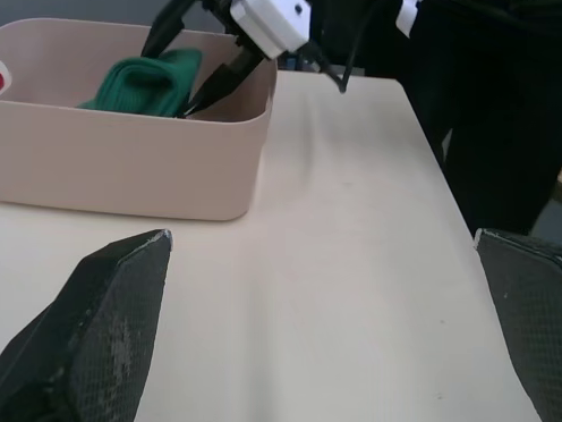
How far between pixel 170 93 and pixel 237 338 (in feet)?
0.615

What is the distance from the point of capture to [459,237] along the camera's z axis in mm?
369

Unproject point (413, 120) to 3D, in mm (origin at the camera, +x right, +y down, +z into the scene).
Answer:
(159, -108, 532)

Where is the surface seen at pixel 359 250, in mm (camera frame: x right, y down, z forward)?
(62, 31, 355)

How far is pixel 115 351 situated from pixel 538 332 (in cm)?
6.9

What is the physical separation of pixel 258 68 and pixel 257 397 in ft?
0.861

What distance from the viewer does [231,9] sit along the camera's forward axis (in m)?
0.285

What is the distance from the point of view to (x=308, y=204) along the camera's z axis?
39.1cm

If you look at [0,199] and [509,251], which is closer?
[509,251]

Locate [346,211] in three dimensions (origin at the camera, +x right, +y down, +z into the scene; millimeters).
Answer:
(57, 0, 389)

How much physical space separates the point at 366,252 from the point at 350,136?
0.174 m

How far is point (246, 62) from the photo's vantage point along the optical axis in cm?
34.2

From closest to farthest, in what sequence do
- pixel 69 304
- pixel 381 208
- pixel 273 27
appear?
pixel 69 304, pixel 273 27, pixel 381 208

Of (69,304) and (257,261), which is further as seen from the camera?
(257,261)

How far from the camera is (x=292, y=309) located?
1.010 feet

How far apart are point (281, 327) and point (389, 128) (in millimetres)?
298

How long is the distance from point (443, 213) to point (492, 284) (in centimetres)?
31.4

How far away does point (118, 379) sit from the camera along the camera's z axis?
0.068m

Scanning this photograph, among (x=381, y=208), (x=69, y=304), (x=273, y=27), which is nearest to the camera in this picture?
(x=69, y=304)

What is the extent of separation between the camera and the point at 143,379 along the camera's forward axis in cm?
8.2

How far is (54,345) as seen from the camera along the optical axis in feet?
0.192

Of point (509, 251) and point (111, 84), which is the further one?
point (111, 84)

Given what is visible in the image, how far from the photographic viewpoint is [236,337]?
28.6 centimetres
